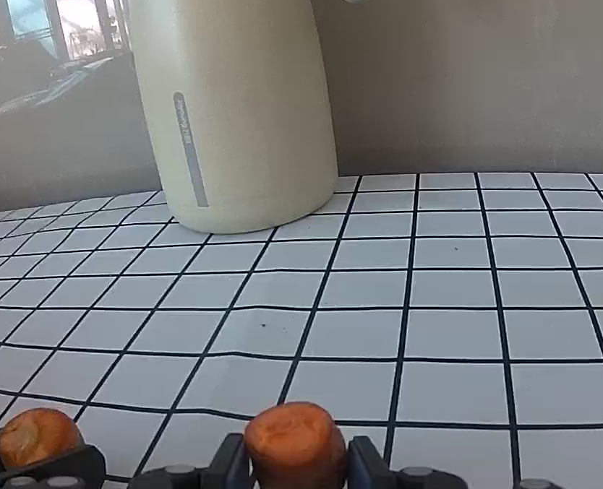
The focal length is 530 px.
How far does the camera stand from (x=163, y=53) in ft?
1.083

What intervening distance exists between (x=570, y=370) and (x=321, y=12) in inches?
13.32

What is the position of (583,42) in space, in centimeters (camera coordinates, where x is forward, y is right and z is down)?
(37.5, 22.6, -17.1)

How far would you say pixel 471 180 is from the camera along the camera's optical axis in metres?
0.405

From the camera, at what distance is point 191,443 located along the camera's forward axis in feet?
0.660

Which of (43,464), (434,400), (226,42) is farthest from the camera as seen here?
(226,42)

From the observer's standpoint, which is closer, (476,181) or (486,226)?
(486,226)

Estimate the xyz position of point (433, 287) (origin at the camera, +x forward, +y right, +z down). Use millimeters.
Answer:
(278, 69, 21)

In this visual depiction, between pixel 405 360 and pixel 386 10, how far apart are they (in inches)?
11.85

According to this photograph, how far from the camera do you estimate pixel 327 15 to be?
41.8 cm

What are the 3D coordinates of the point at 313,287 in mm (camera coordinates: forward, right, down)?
(296, 7, 23)

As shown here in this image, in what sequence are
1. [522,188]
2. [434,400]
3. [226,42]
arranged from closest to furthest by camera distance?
1. [434,400]
2. [226,42]
3. [522,188]

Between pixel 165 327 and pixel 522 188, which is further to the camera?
pixel 522 188

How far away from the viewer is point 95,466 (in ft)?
0.540

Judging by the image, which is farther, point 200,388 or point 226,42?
point 226,42

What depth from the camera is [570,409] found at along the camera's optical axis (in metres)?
0.185

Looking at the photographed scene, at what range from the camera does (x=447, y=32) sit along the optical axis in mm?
403

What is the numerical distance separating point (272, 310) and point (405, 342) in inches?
2.96

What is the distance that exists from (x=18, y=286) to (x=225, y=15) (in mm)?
240

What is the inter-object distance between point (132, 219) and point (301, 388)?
265 mm

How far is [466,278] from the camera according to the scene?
0.280 meters

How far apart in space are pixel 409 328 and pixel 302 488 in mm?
136

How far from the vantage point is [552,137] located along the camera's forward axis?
0.415 metres
